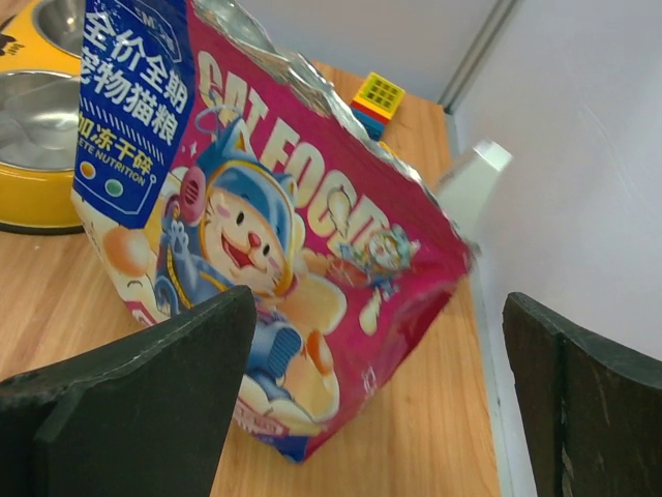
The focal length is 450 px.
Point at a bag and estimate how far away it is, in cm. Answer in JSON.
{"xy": [240, 188], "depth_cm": 25.6}
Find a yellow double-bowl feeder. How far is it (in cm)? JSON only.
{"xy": [21, 87], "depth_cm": 44.3}
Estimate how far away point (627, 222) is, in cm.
40.8
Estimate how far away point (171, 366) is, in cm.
9.5
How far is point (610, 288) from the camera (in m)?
0.406
